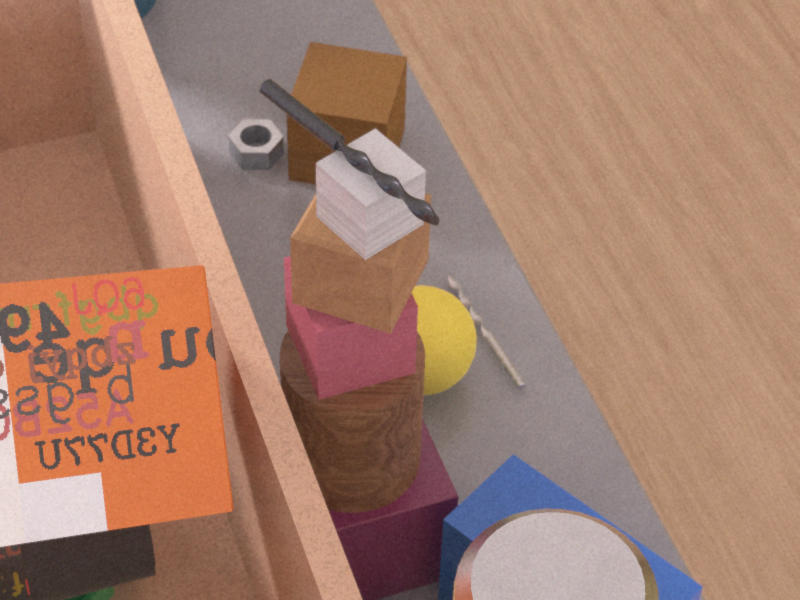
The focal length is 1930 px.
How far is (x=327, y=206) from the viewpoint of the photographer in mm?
534

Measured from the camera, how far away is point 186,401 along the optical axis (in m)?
0.532

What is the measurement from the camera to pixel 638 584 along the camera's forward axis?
49.7 centimetres

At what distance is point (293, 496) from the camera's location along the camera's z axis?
53.0 cm

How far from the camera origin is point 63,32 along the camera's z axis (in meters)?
0.749

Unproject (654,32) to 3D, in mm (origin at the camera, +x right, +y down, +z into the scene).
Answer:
(256, -269, 1942)

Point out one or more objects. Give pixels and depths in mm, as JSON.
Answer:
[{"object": "cube", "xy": [364, 199], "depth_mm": 518}]

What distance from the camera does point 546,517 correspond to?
0.510 m

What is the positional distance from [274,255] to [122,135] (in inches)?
3.25

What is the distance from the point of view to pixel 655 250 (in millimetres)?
1744

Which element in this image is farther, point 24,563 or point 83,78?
point 83,78

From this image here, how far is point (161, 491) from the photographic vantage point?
0.527 metres

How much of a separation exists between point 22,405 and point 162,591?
15.2cm

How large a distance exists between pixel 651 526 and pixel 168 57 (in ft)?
0.996

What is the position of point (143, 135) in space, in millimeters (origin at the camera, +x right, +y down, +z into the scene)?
(-86, -55, 645)

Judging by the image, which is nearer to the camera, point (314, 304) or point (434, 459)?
point (314, 304)

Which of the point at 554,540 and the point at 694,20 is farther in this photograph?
the point at 694,20

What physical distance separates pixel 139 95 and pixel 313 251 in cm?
12.6
